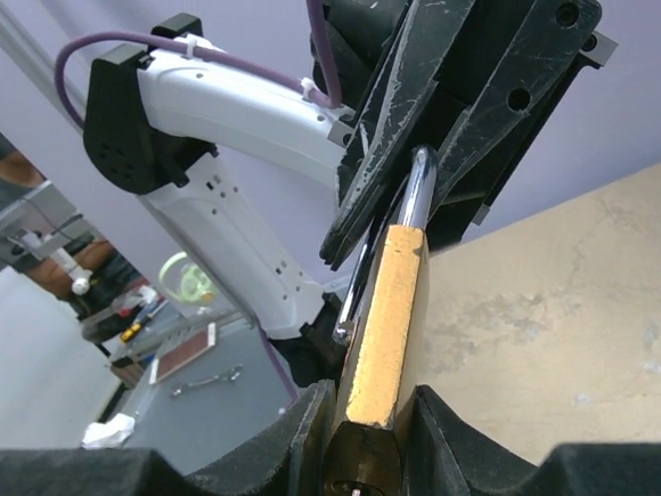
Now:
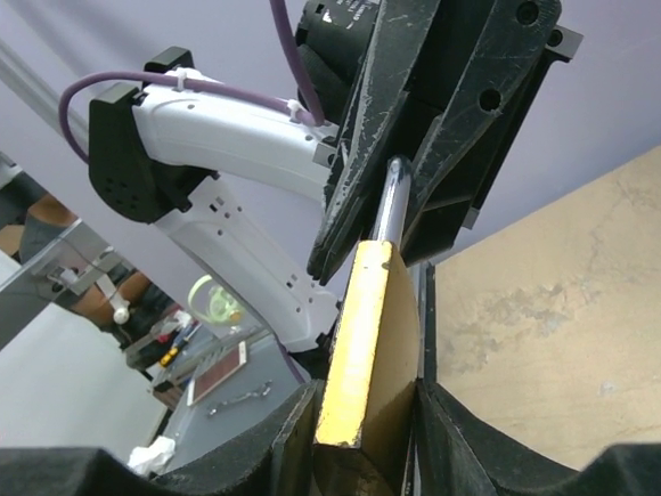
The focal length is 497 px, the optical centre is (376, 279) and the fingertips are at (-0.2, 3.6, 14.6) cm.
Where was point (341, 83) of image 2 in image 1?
[361, 65]
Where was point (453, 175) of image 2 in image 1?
[473, 171]
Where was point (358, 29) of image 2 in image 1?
[383, 9]
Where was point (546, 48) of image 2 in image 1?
[579, 53]
